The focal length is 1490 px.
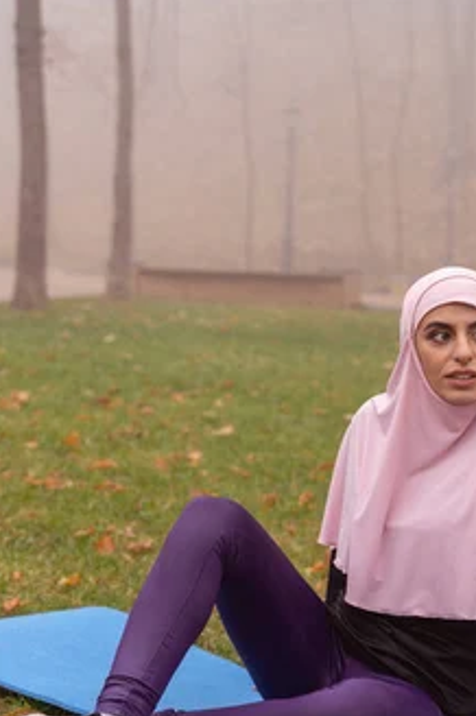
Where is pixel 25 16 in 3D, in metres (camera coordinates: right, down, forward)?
(-2.41, -3.87, 16.92)

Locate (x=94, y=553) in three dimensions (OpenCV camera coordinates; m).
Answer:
(-0.61, 0.84, 6.40)

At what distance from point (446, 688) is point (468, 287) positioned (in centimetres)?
100

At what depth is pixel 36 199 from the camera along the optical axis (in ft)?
56.8

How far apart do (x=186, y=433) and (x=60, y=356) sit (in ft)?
10.2

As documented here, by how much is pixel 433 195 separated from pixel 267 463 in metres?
38.0

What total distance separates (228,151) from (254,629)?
1946 inches

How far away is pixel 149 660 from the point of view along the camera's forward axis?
345 centimetres

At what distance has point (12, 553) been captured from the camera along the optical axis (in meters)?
6.33

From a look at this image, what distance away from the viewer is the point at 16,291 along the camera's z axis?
17213 mm

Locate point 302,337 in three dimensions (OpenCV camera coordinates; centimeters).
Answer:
(66, -21, 1526)

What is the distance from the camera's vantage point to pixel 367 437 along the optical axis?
12.3 ft

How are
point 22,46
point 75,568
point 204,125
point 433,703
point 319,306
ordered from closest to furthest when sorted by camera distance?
point 433,703 → point 75,568 → point 22,46 → point 319,306 → point 204,125

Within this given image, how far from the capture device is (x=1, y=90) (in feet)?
213

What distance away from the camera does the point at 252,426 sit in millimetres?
9208

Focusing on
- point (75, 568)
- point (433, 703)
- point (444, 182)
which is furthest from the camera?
point (444, 182)

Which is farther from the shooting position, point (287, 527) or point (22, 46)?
point (22, 46)

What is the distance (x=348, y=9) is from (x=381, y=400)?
4821cm

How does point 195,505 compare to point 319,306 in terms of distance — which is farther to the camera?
point 319,306

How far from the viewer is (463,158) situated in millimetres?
45187

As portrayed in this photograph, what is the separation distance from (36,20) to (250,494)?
10772 mm

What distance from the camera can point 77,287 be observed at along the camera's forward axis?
27919 mm
